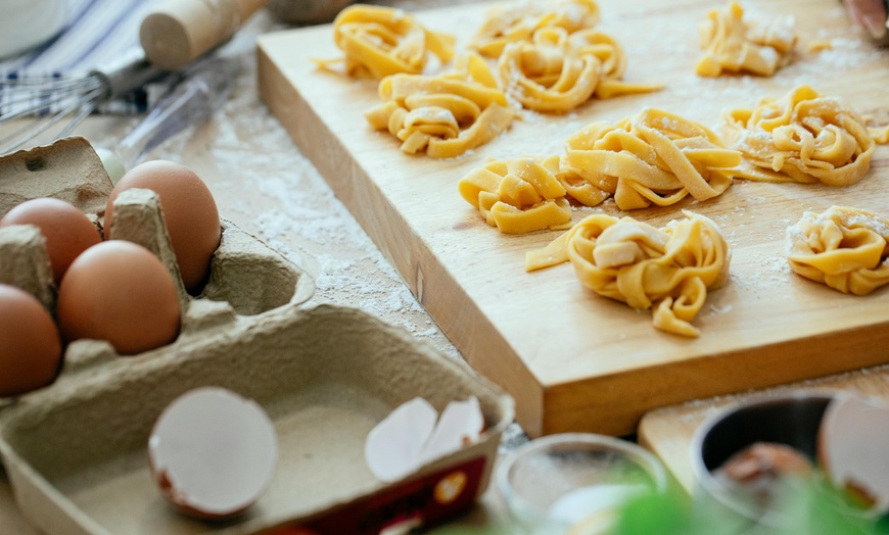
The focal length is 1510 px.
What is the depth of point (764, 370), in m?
0.59
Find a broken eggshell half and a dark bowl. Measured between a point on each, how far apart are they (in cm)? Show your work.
Broken eggshell half: at (213, 452), depth ~ 50.4 cm
Dark bowl: at (749, 431), depth ~ 49.4 cm
Difference in the image plane ~ 17.7 cm
Depth difference = 50.4 - 49.4 = 1.0 cm
Distance = sqrt(difference in the image plane**2 + depth difference**2) = sqrt(17.7**2 + 1.0**2) = 17.7 cm
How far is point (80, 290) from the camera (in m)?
0.54
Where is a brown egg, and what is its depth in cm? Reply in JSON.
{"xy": [178, 214], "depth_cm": 59.8}
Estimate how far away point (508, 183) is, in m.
0.66
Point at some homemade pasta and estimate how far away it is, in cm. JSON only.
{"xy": [646, 263], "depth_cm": 59.6}
